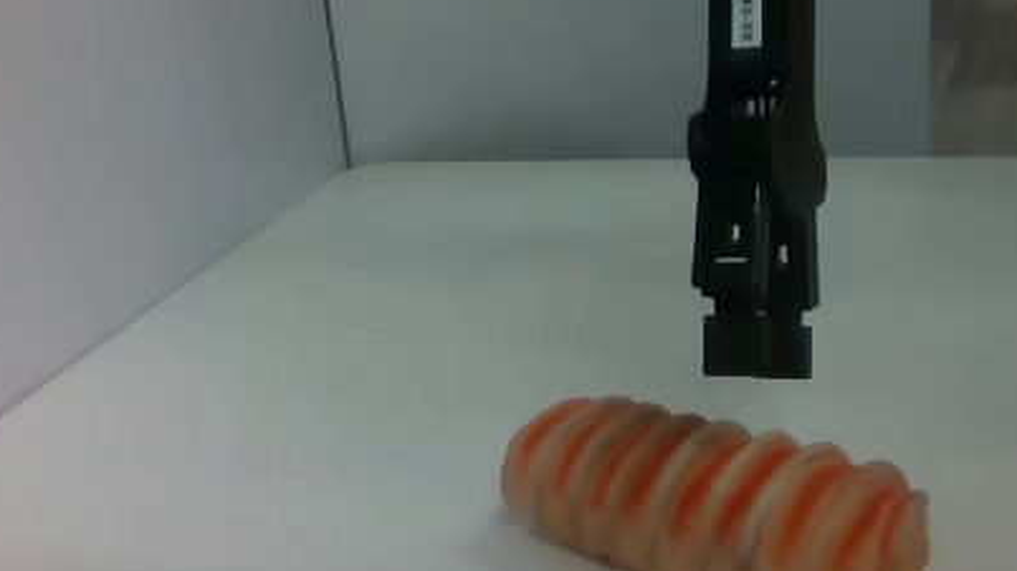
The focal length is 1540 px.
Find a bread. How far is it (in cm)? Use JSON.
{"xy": [767, 521], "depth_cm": 44.3}
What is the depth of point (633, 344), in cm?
65.2
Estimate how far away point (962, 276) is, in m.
0.678
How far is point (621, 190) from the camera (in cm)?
84.9
